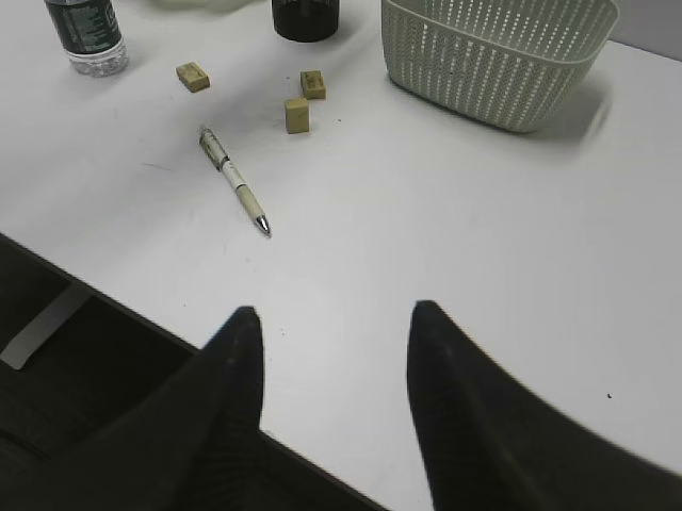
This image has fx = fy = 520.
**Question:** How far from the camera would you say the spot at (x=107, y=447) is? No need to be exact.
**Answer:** roughly 68 millimeters

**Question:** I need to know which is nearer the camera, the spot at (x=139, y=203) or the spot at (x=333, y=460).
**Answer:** the spot at (x=333, y=460)

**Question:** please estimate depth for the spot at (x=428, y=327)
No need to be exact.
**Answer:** roughly 104 millimeters

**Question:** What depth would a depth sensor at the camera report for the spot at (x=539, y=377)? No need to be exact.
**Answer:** roughly 355 millimeters

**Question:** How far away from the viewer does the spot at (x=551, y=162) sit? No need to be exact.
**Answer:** roughly 489 millimeters

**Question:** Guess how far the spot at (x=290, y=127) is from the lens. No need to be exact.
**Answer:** roughly 495 millimeters

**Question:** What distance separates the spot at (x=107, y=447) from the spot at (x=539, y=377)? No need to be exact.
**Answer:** roughly 337 millimeters

